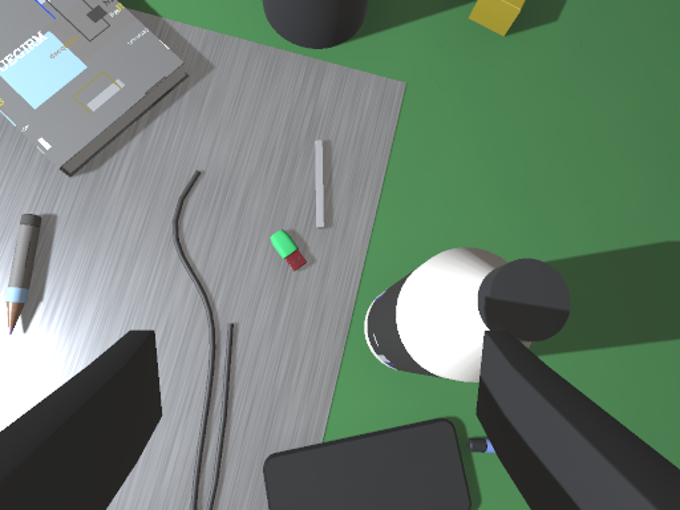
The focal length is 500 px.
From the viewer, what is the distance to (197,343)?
36.4cm

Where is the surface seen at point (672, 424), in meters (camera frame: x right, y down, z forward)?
(0.257, 0.131, 0.383)

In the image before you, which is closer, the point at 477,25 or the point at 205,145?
the point at 205,145

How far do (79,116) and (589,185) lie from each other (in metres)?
0.409

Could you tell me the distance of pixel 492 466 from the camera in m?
0.366

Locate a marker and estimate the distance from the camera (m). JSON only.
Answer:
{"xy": [21, 267], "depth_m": 0.352}

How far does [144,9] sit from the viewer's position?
0.413 metres

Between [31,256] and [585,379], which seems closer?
[31,256]

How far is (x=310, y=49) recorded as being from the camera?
41.9 cm

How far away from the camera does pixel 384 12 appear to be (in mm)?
432

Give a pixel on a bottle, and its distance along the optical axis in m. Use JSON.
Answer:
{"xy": [457, 315], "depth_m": 0.206}

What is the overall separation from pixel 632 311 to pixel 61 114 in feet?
1.536

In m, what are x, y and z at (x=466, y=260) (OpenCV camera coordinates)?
(0.057, 0.003, 0.224)

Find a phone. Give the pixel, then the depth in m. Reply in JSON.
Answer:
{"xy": [372, 472], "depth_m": 0.349}

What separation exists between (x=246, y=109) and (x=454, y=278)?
26.0 centimetres

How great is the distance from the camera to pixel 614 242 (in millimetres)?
409

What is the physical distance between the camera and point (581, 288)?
1.307 ft

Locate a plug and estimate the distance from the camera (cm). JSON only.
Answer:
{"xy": [287, 250], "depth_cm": 37.4}

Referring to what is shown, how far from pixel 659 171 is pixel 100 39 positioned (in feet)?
1.545

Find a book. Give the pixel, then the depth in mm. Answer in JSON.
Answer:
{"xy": [79, 75], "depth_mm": 376}

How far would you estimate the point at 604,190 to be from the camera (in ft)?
1.368

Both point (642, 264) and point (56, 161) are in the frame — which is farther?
point (642, 264)
